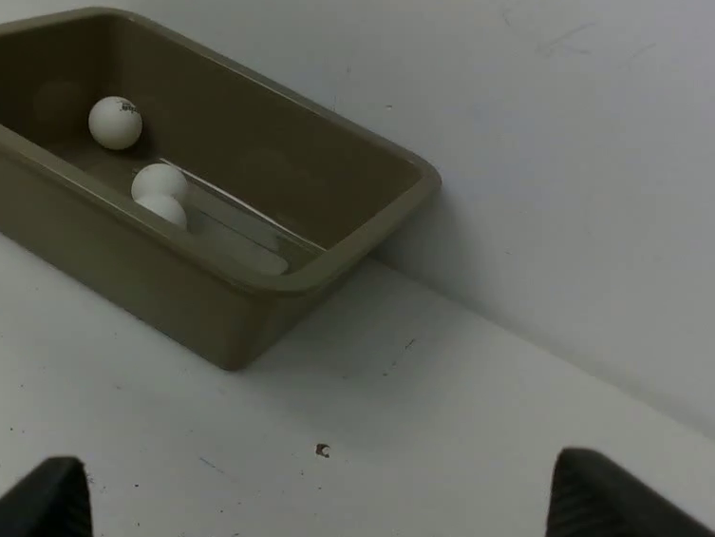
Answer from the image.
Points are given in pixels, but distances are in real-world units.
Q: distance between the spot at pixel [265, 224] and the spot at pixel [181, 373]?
Approx. 7.2 inches.

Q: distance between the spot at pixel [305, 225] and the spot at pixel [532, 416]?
Approx. 8.4 inches.

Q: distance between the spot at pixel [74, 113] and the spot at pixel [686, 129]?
Approx. 16.8 inches.

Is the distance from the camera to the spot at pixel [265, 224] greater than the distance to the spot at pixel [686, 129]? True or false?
True.

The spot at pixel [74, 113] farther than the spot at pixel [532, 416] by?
Approx. 3.6 inches.

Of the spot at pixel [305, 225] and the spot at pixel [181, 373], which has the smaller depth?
The spot at pixel [181, 373].

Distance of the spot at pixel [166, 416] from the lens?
Approx. 17.9 inches.

